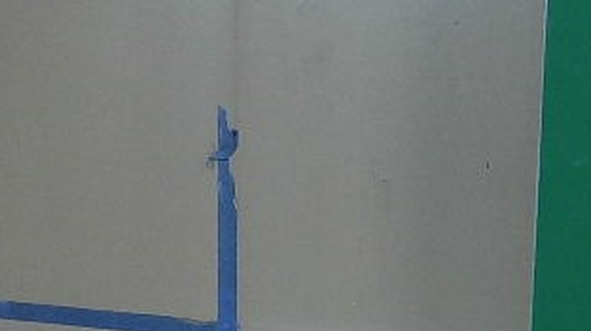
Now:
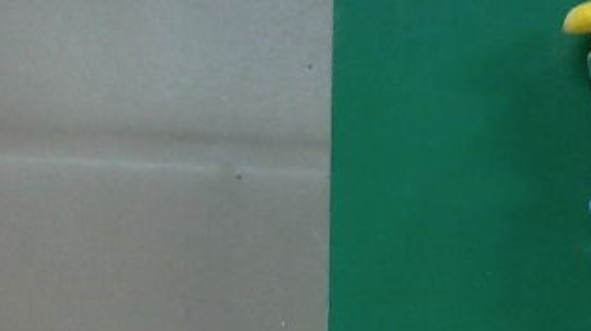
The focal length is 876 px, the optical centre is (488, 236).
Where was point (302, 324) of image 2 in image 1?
out of view
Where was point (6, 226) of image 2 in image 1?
out of view
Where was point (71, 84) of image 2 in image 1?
out of view
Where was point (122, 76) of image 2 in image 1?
out of view
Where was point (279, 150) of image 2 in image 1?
out of view
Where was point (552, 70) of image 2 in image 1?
out of view
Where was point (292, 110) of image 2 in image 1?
out of view
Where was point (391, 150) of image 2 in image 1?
out of view
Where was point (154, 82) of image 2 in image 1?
out of view
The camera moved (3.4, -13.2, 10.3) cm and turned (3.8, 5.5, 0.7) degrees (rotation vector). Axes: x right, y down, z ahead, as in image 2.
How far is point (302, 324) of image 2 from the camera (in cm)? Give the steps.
In image 1: out of view, so can't triangulate
Estimated depth ~ 30.3 cm
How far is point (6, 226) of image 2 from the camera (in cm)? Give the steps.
In image 1: out of view, so can't triangulate
Estimated depth ~ 30.3 cm
